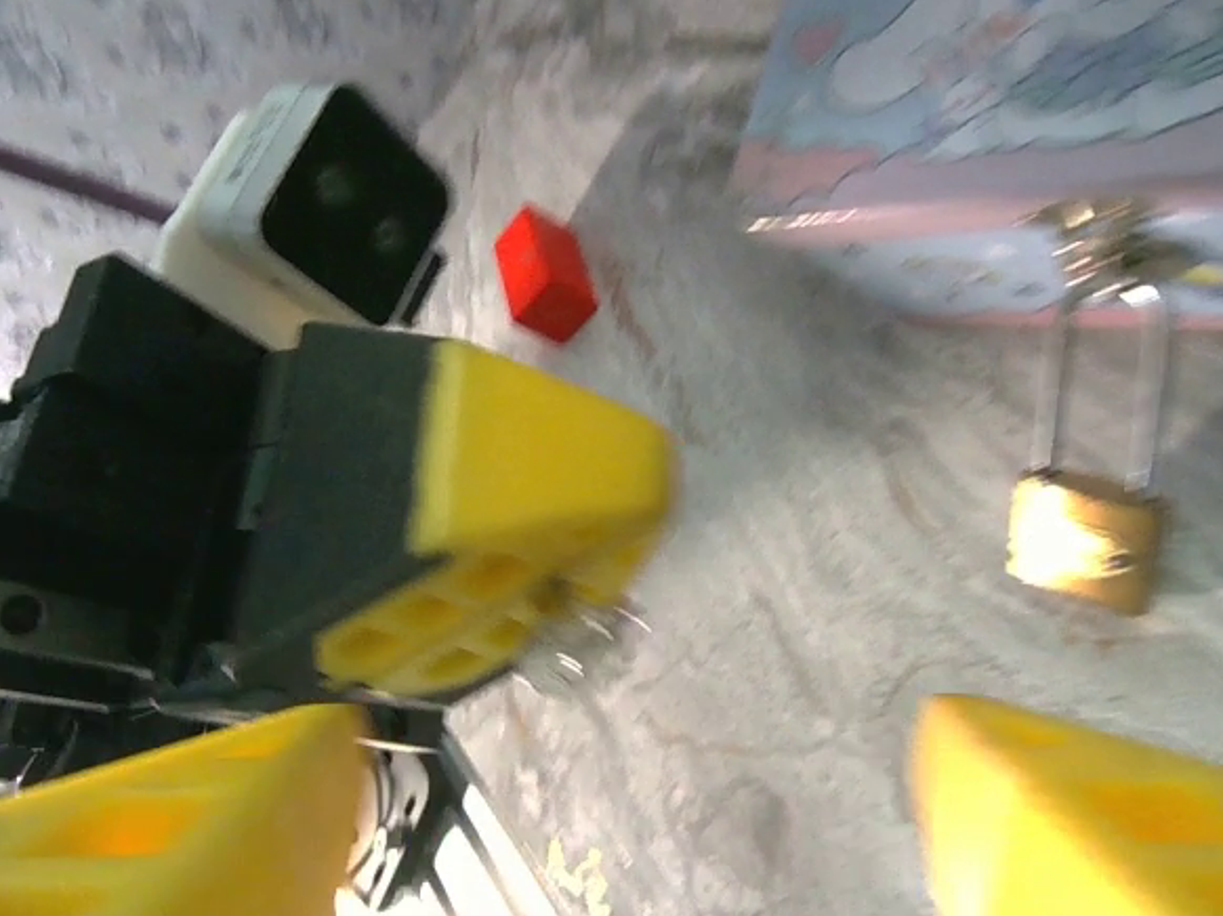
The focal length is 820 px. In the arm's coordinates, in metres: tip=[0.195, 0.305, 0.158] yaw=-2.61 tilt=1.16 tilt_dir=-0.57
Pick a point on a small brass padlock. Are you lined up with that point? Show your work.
Small brass padlock: pixel (1085, 532)
Where the gripper would land if lowered vertically: (1103, 797)
Gap right in the image ≈ 0.017 m, after correcting for the viewing angle (in raw pixels, the point is left of the landing spot)
Gap up in the image ≈ 0.052 m
Image right, in the arm's axes = (cos(yaw), sin(yaw)) = (cos(-2.61), sin(-2.61)) = (-0.862, -0.507)
Image up, in the arm's axes = (-sin(yaw), cos(yaw)) = (0.507, -0.862)
Move = gap right × image right + gap up × image up = 0.017 × (-0.862, -0.507) + 0.052 × (0.507, -0.862) = (0.012, -0.053) m
New position = tip + move = (0.195, 0.305) + (0.012, -0.053) = (0.207, 0.252) m
Length of the move = √(0.012² + (-0.053)²) = 0.054 m
Lined up (within 0.02 m)? 0.054 ≥ 0.02, so no
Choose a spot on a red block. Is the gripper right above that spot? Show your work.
Red block: pixel (543, 272)
Where the gripper would land if lowered vertically: (1103, 797)
Gap right in the image ≈ -0.161 m
Gap up in the image ≈ 0.219 m
Image right, in the arm's axes = (cos(yaw), sin(yaw)) = (cos(-2.61), sin(-2.61)) = (-0.862, -0.507)
Image up, in the arm's axes = (-sin(yaw), cos(yaw)) = (0.507, -0.862)
Move = gap right × image right + gap up × image up = -0.161 × (-0.862, -0.507) + 0.219 × (0.507, -0.862) = (0.250, -0.107) m
New position = tip + move = (0.195, 0.305) + (0.250, -0.107) = (0.445, 0.198) m
Length of the move = √(0.250² + (-0.107)²) = 0.272 m
Lined up (within 0.02 m)? 0.272 ≥ 0.02, so no
